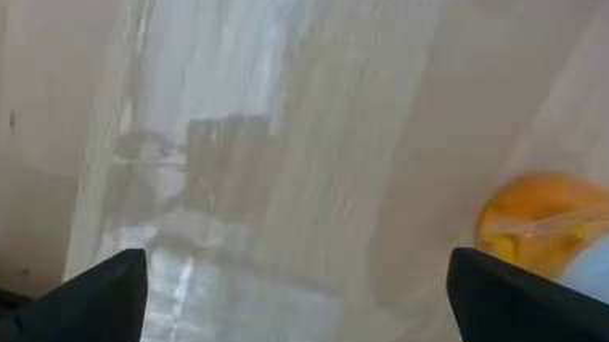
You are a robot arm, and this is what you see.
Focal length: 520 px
Seen from the camera, of the orange bottle at (x=548, y=219) and point (x=590, y=302) the further one is the orange bottle at (x=548, y=219).
Checking point (x=527, y=233) against point (x=183, y=270), the farther from the camera turns out to be point (x=183, y=270).
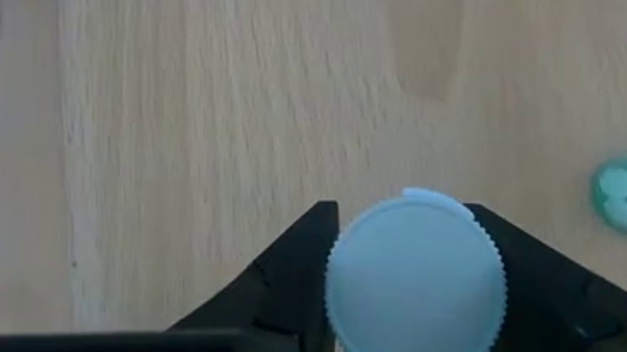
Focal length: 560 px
Seen from the camera, of point (x=626, y=159) and the white-capped bottle at (x=416, y=291) the further one is point (x=626, y=159).
Checking point (x=188, y=108) against point (x=318, y=291), the farther from the camera turns out to be point (x=188, y=108).
